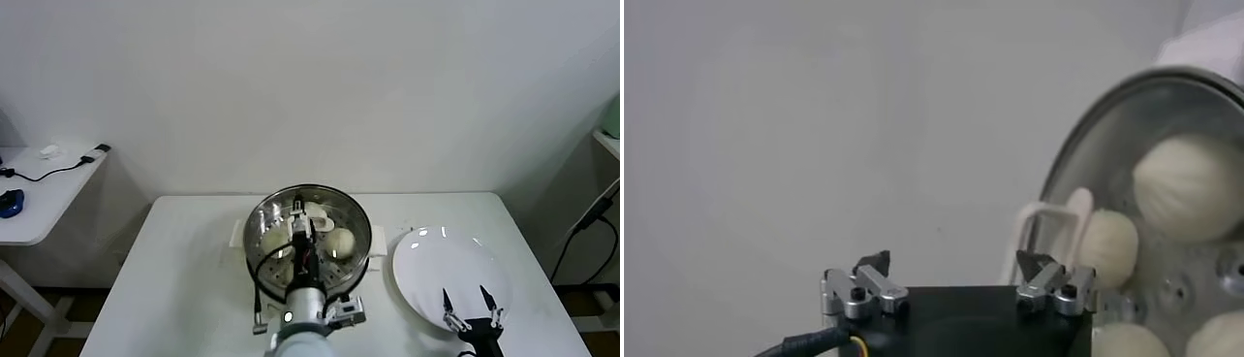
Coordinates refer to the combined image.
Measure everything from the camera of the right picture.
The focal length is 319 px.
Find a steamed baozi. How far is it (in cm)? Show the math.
Location: (1191, 187)
Opposite edges: (1187, 134), (1187, 242)
Apparent size = 242 − 134 = 108 px
Physical size ≈ 7.6 cm
Depth = focal length × physical size ÷ apparent size = 319 × 7.6 ÷ 108 = 22.4 cm
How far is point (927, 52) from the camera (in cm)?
52.2
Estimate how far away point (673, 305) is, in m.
0.589
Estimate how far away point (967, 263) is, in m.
0.568
